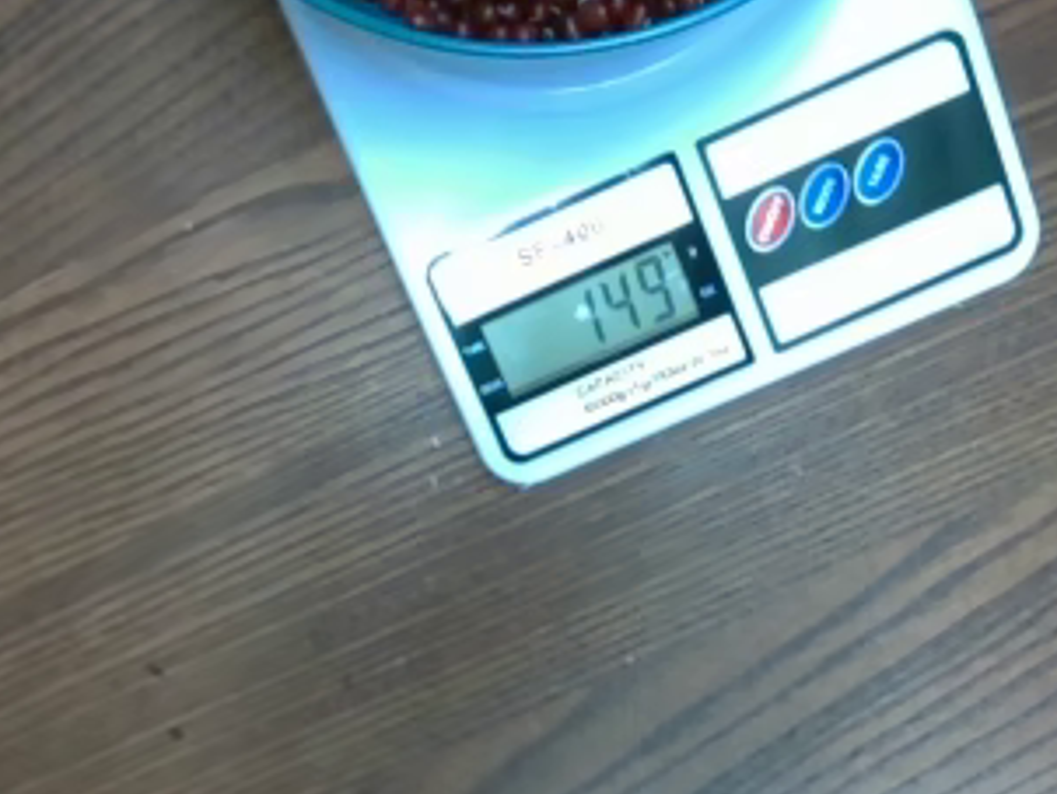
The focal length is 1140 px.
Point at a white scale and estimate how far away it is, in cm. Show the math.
Pixel: (687, 208)
Edges: (391, 251), (971, 4)
Span in the image = √((971 − 391)² + (251 − 4)²) = 630 px
Actual span ≈ 15.3 cm
Depth = focal length × actual span / span in the image = 1140 × 15.3 / 630 = 27.7 cm
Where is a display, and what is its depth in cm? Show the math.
Pixel: (617, 306)
Edges: (497, 359), (683, 279)
Span in the image = √((683 − 497)² + (359 − 279)²) = 202 px
Actual span ≈ 5.1 cm
Depth = focal length × actual span / span in the image = 1140 × 5.1 / 202 = 28.8 cm
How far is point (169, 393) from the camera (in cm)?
31.1
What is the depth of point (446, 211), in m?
0.28
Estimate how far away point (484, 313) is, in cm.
28.8
